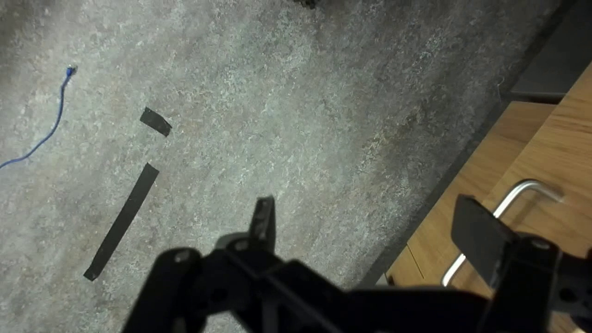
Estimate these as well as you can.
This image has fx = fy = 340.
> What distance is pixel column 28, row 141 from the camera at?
about 112 centimeters
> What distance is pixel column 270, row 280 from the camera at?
about 9 centimeters
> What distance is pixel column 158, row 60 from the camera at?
about 102 centimeters
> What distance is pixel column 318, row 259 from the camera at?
about 111 centimeters
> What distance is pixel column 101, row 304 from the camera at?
about 124 centimeters
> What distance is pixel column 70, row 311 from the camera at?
about 127 centimeters
